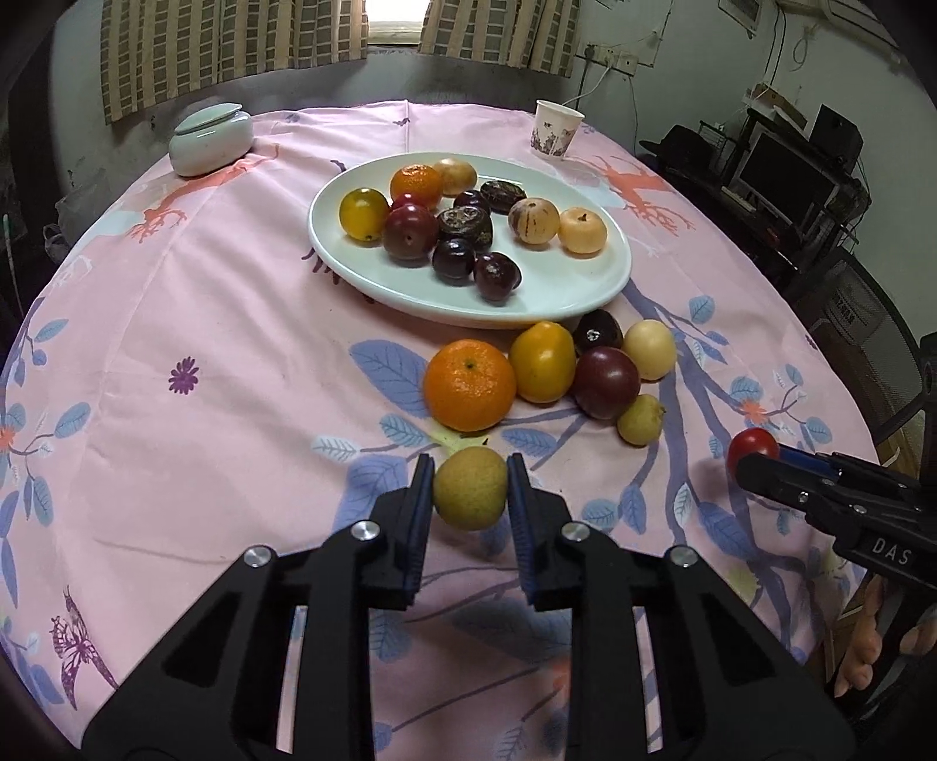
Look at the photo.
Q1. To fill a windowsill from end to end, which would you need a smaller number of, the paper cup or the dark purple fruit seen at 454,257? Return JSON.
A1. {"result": "the paper cup"}

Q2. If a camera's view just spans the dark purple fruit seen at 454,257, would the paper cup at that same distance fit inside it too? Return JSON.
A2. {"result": "no"}

